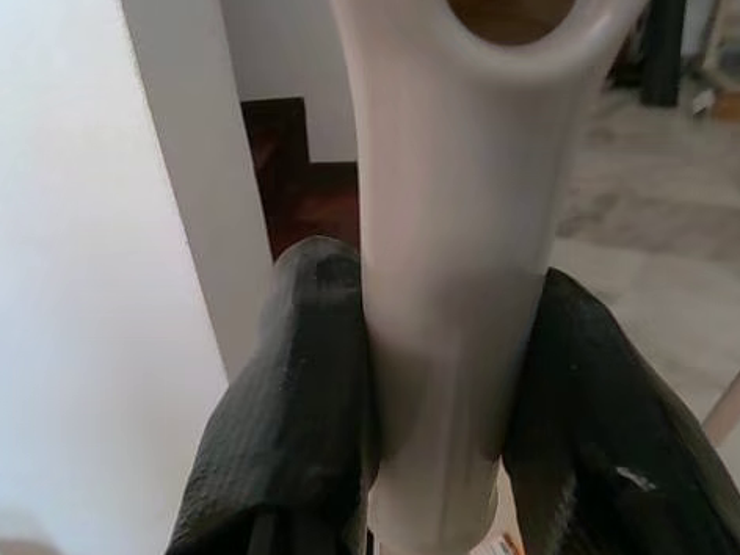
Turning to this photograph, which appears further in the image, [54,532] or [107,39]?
[54,532]

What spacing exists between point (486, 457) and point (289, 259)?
3.9cm

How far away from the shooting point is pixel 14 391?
55.0cm

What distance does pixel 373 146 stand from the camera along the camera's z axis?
0.198 feet

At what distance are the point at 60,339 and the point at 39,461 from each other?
170 millimetres

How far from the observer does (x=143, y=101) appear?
37.2 cm

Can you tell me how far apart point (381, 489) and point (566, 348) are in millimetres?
40

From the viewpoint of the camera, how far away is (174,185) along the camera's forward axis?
0.410 m

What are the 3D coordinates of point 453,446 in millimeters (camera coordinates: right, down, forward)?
(11, 22, 84)

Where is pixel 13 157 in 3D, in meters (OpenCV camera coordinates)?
(-0.231, -0.078, 0.410)

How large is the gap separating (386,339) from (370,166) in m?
0.021

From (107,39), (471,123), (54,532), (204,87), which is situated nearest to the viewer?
(471,123)

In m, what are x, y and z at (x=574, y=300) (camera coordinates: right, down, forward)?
(0.025, 0.003, 0.077)

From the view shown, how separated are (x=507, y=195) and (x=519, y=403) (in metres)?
0.032

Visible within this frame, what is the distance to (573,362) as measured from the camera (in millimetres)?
68

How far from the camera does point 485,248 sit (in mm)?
63

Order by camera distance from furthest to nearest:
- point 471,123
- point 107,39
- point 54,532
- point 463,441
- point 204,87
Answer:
point 54,532 > point 204,87 > point 107,39 > point 463,441 > point 471,123

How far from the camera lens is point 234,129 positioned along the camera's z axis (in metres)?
0.503

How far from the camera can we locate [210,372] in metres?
0.505

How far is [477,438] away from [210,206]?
40.8 centimetres

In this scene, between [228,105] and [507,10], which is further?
[228,105]

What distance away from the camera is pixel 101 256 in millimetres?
449

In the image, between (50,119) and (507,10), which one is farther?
(50,119)
